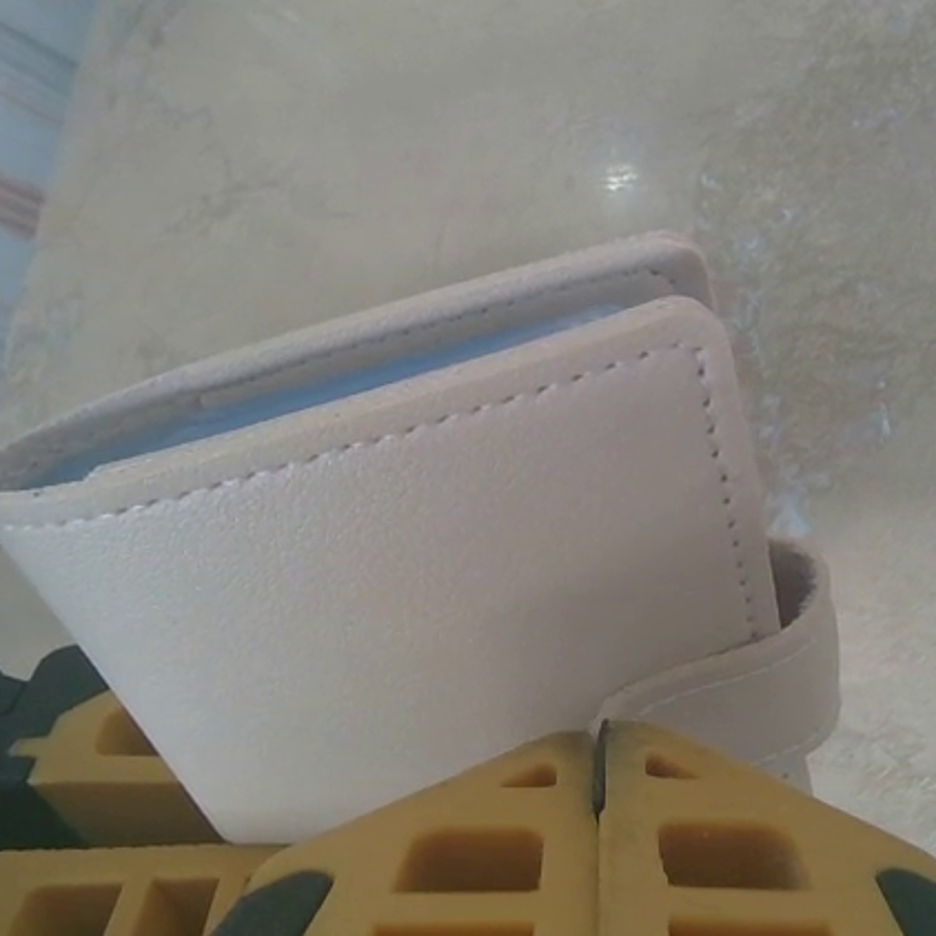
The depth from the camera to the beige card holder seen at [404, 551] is 0.09 meters.
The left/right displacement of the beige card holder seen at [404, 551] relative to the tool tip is 0.02 meters to the left.
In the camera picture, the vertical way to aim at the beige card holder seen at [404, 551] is up.
